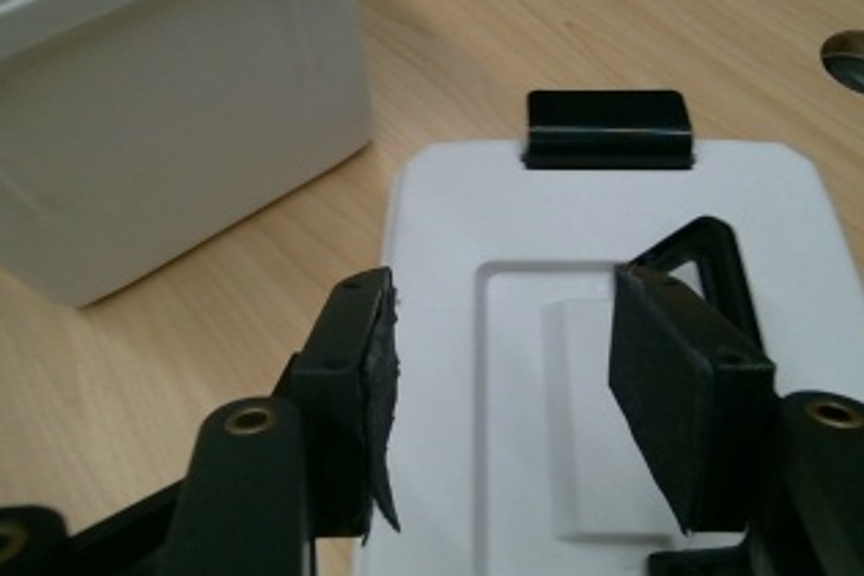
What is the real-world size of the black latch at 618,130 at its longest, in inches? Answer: 2.4
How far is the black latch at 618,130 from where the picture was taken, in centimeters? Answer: 22.8
